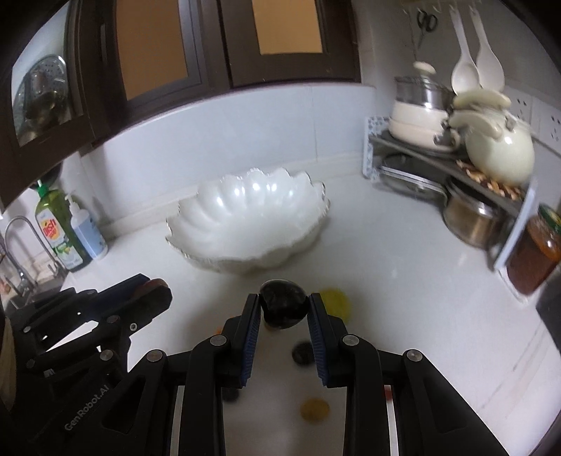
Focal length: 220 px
**Of the dark plum at pixel x=283, y=307 and the point at x=288, y=219, which is a longer way from the camera?**
The point at x=288, y=219.

**What is the depth value of the point at x=272, y=170? Don't use digits.**
Five hundred fifteen millimetres.

**Okay, the point at x=120, y=198 versus the point at x=458, y=271: which one's closer to the camera?**
The point at x=458, y=271.

**How far does the point at x=288, y=219 sit from the dark plum at pixel x=283, y=307? Don't use digits.**
Three hundred nine millimetres.

**Next: the point at x=289, y=243 or the point at x=261, y=86, which is closer to the camera?**
The point at x=289, y=243.

